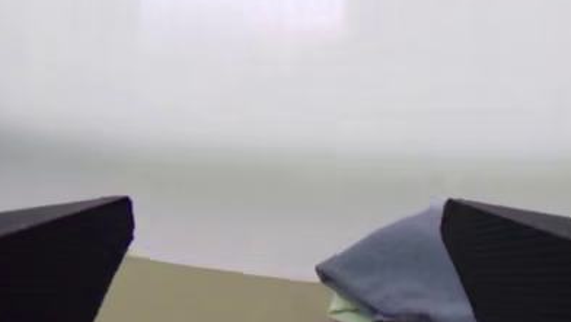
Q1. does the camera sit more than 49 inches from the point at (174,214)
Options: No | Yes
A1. No

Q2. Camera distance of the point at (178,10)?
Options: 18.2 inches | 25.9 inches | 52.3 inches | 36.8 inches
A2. 25.9 inches

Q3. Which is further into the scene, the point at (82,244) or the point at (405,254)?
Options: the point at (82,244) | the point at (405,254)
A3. the point at (405,254)

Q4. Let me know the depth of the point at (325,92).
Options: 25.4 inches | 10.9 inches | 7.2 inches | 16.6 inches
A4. 25.4 inches

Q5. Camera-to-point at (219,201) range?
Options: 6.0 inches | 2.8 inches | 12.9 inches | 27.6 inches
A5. 27.6 inches

